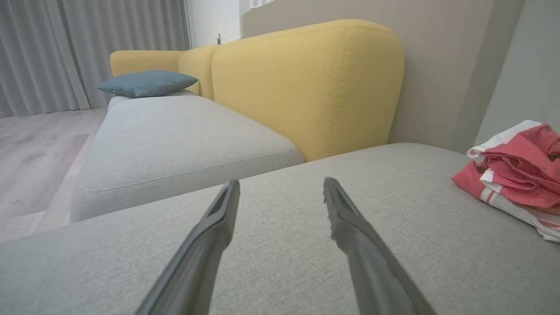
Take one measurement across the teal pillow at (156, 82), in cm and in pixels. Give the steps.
Physical size ≈ 65.9 cm
Endpoints: (98, 87), (198, 80)
Size in pixels = √((198 - 98)² + (87 - 80)²) = 100 px
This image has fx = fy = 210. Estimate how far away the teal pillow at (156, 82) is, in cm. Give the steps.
Distance = focal length × physical size / size in pixels = 210 × 65.9 / 100 = 138.4 cm
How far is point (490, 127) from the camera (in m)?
0.693
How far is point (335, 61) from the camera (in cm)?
54.2
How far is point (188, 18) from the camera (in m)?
2.784
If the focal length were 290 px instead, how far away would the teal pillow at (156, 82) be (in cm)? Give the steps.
Distance = focal length × physical size / size in pixels = 290 × 65.9 / 100 = 191.1 cm
